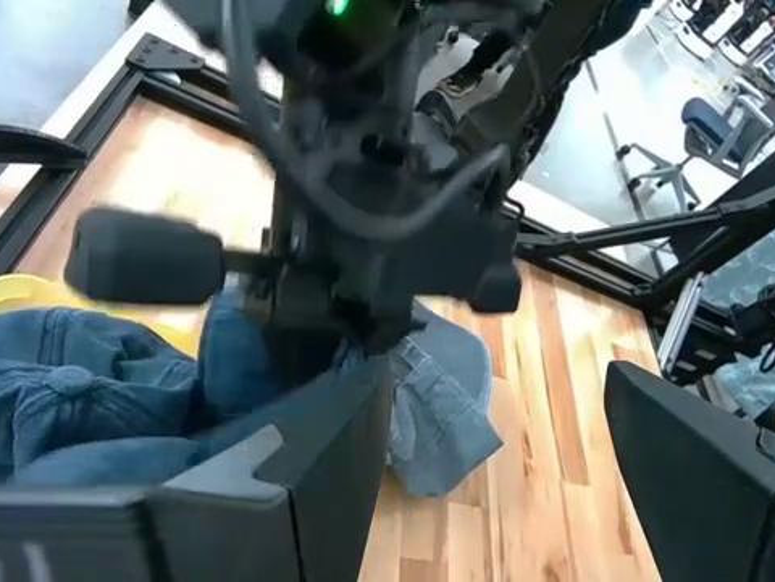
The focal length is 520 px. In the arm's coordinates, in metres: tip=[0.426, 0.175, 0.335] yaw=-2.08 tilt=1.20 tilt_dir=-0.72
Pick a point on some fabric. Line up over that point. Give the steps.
Fabric: pixel (79, 406)
Where the gripper would land: below the picture
Error right in the picture ~ -0.112 m
Error up in the picture ~ 0.070 m
Picture right, in the arm's axes = (cos(yaw), sin(yaw)) = (cos(-2.08), sin(-2.08)) = (-0.487, -0.873)
Picture up, in the arm's axes = (-sin(yaw), cos(yaw)) = (0.873, -0.487)
Move = error right * picture right + error up * picture up = -0.112 * (-0.487, -0.873) + 0.070 * (0.873, -0.487) = (0.116, 0.064) m
Goal = tip + move = (0.426, 0.175) + (0.116, 0.064) = (0.542, 0.239) m
Distance to move = sqrt(0.116**2 + 0.064**2) = 0.132 m
Lined up to begin with (within 0.02 m)? 0.132 >= 0.02, so no
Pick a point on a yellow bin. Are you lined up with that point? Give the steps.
Yellow bin: pixel (12, 291)
Where the gripper would land: below the picture
Error right in the picture ~ -0.190 m
Error up in the picture ~ 0.158 m
Picture right, in the arm's axes = (cos(yaw), sin(yaw)) = (cos(-2.08), sin(-2.08)) = (-0.487, -0.873)
Picture up, in the arm's axes = (-sin(yaw), cos(yaw)) = (0.873, -0.487)
Move = error right * picture right + error up * picture up = -0.190 * (-0.487, -0.873) + 0.158 * (0.873, -0.487) = (0.230, 0.089) m
Goal = tip + move = (0.426, 0.175) + (0.230, 0.089) = (0.656, 0.264) m
Distance to move = sqrt(0.230**2 + 0.089**2) = 0.247 m
Lined up (within 0.02 m)? 0.247 >= 0.02, so no
